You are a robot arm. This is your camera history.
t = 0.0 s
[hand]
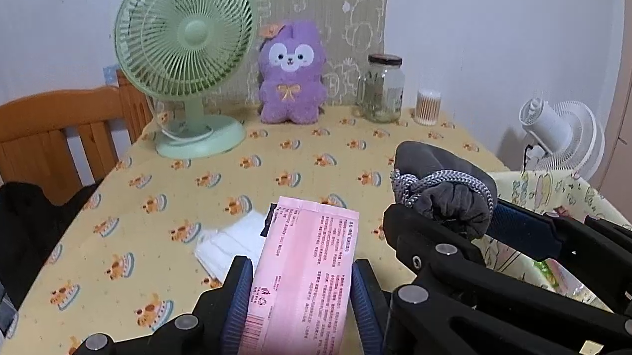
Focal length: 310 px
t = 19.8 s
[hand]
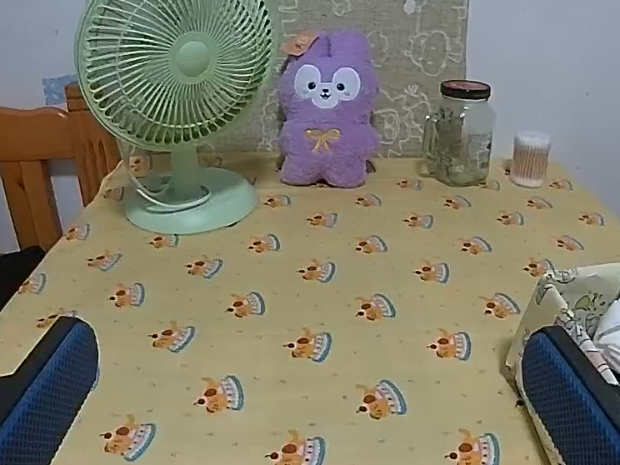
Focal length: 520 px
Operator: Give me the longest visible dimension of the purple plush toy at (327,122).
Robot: roughly 22.4 centimetres
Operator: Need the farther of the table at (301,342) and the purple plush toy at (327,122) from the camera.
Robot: the purple plush toy
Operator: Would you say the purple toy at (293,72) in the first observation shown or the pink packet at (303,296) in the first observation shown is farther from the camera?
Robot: the purple toy
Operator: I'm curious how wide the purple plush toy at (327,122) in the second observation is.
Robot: roughly 12.4 centimetres
